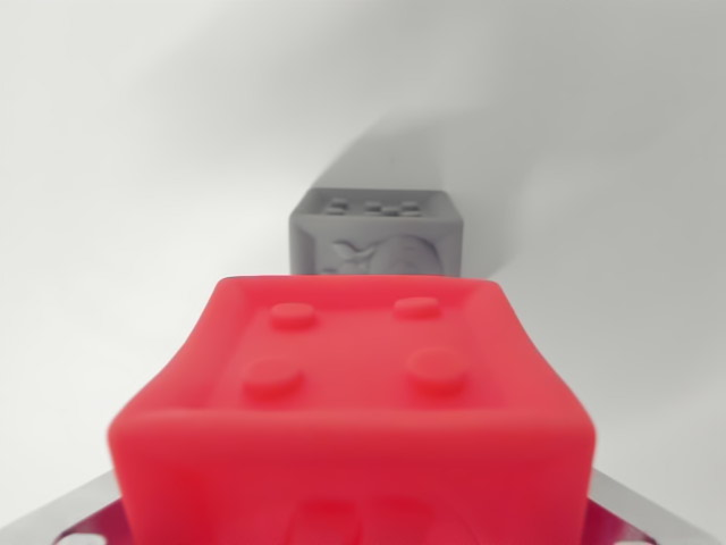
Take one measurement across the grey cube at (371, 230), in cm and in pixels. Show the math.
Actual span ~ 5.2 cm
Edges: (290, 230), (462, 232)
Span in pixels = sqrt((462 - 290)**2 + (232 - 230)**2) = 172 px
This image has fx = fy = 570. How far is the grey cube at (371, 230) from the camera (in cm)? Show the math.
Distance = focal length * actual span / span in pixels = 570 * 5.2 / 172 = 17.2 cm
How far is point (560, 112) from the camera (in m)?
0.214
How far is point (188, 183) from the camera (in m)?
0.225
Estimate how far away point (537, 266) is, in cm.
23.1
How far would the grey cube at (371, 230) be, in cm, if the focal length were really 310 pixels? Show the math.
Distance = focal length * actual span / span in pixels = 310 * 5.2 / 172 = 9.4 cm
